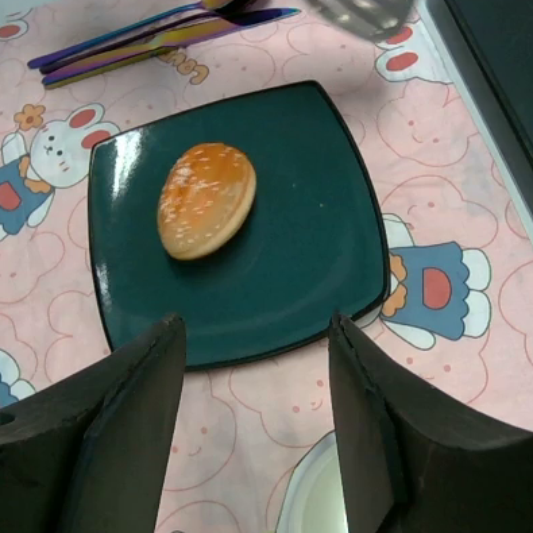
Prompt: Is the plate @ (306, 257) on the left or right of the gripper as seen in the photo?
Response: right

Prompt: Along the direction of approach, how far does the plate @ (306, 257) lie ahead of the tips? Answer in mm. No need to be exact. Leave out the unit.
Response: 130

